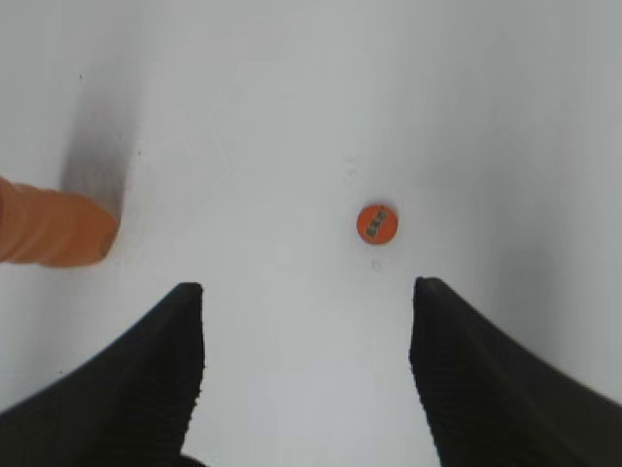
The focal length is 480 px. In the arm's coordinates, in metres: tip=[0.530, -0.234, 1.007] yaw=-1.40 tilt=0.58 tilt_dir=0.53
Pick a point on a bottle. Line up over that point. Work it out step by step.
Bottle: pixel (51, 228)
Spot straight below the gripper: (373, 285)
Offset right in the picture ~ -0.210 m
Offset up in the picture ~ 0.041 m
Picture right, in the arm's axes = (cos(yaw), sin(yaw)) = (cos(-1.40), sin(-1.40)) = (0.170, -0.985)
Picture up, in the arm's axes = (-sin(yaw), cos(yaw)) = (0.985, 0.170)
Move = offset right * picture right + offset up * picture up = -0.210 * (0.170, -0.985) + 0.041 * (0.985, 0.170) = (0.005, 0.214) m
Target = tip + move = (0.530, -0.234) + (0.005, 0.214) = (0.535, -0.020) m
Length of the move = sqrt(0.005**2 + 0.214**2) = 0.214 m
Lined up before the move (within 0.02 m)? 0.214 >= 0.02, so no
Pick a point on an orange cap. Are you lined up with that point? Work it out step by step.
Orange cap: pixel (376, 224)
Spot straight below the gripper: (373, 285)
Offset right in the picture ~ 0.004 m
Offset up in the picture ~ 0.045 m
Picture right, in the arm's axes = (cos(yaw), sin(yaw)) = (cos(-1.40), sin(-1.40)) = (0.170, -0.985)
Picture up, in the arm's axes = (-sin(yaw), cos(yaw)) = (0.985, 0.170)
Move = offset right * picture right + offset up * picture up = 0.004 * (0.170, -0.985) + 0.045 * (0.985, 0.170) = (0.045, 0.004) m
Target = tip + move = (0.530, -0.234) + (0.045, 0.004) = (0.575, -0.230) m
Length of the move = sqrt(0.045**2 + 0.004**2) = 0.045 m
Lined up (within 0.02 m)? 0.045 >= 0.02, so no
